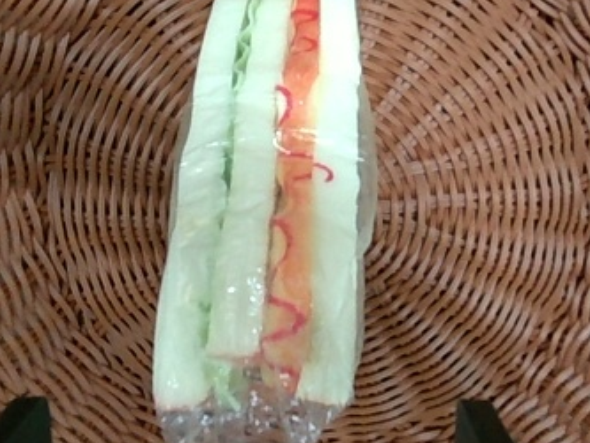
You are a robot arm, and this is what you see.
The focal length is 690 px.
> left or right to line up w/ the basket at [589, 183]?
right
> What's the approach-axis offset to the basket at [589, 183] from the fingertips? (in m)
roughly 0.109 meters
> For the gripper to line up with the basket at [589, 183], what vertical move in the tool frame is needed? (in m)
up 0.037 meters
